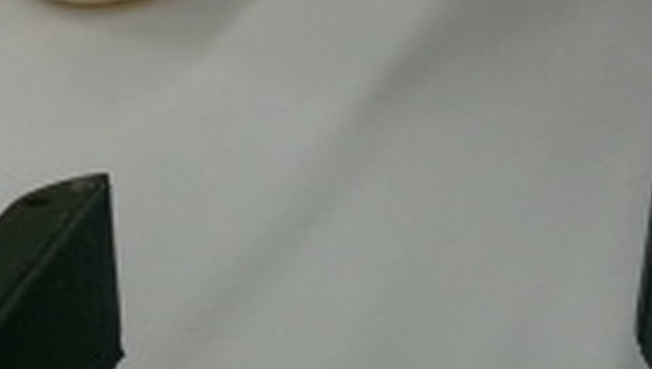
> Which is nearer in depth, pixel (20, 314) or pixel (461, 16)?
Pixel (20, 314) is nearer.
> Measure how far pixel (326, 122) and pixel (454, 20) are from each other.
Roughly 6.6 centimeters.
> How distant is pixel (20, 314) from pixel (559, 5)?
I get 25.6 centimeters.
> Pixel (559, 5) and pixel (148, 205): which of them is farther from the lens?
I think pixel (559, 5).
